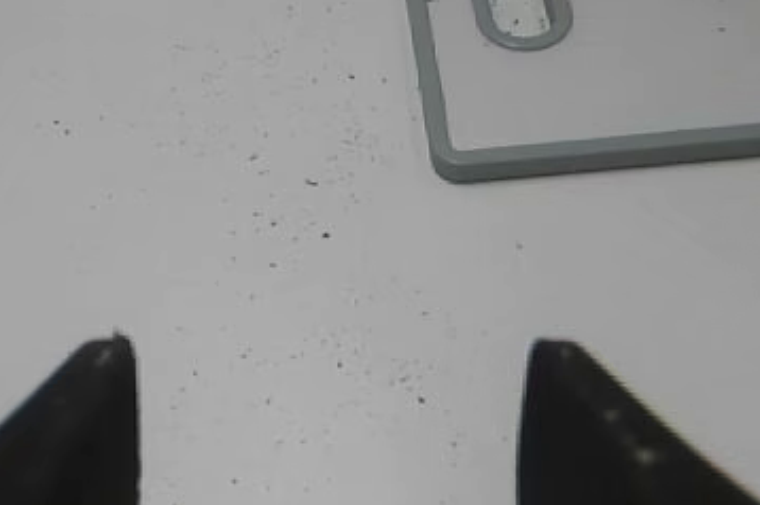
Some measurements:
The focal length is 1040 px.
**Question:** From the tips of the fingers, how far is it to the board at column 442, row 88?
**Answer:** 31.3 cm

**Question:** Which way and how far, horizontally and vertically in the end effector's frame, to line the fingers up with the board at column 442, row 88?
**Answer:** right: 5.0 cm, down: 5.6 cm

